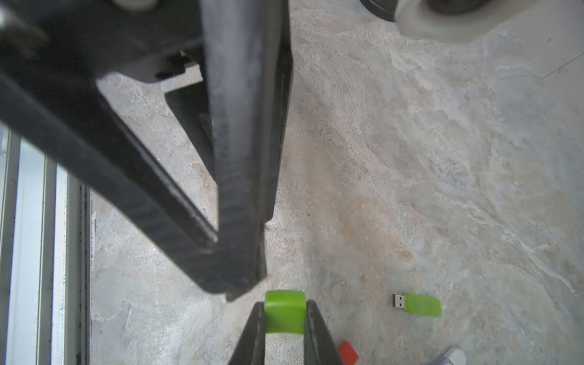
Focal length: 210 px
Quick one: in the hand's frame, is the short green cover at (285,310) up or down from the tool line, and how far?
12 millimeters up
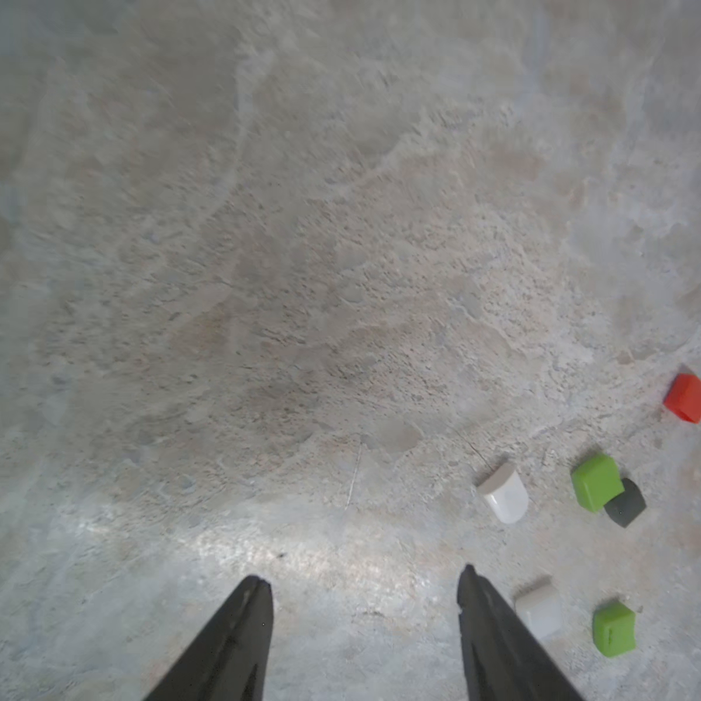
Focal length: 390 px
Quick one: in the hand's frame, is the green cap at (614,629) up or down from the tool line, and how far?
92 millimeters down
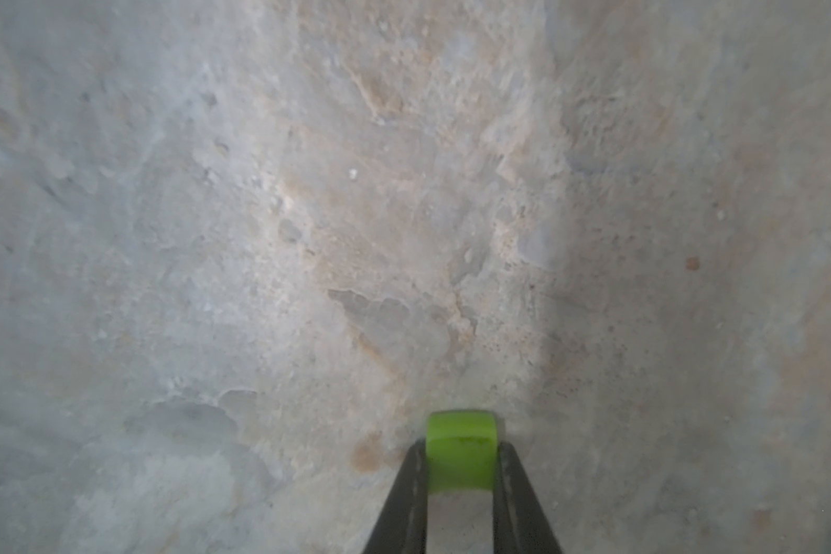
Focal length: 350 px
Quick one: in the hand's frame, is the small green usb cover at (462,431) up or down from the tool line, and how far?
12 millimeters up
